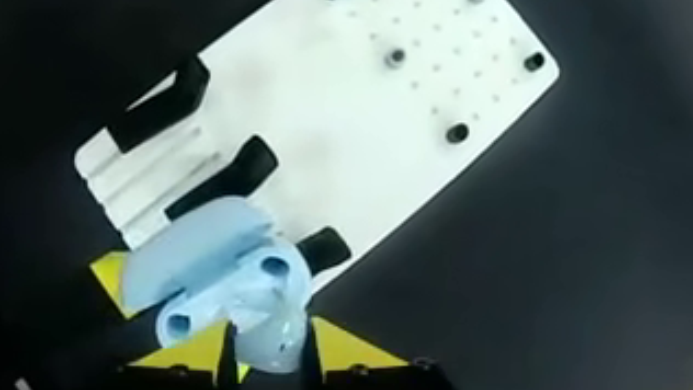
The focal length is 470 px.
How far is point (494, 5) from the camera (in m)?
0.287
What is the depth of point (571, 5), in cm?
29.2
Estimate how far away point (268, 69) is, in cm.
28.2
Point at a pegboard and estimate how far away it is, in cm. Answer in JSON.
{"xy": [391, 64], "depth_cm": 27.7}
